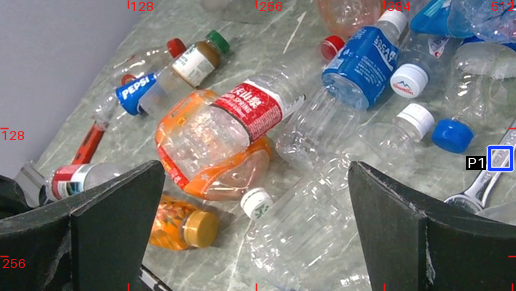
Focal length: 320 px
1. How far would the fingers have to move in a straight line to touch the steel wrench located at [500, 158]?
9.6 inches
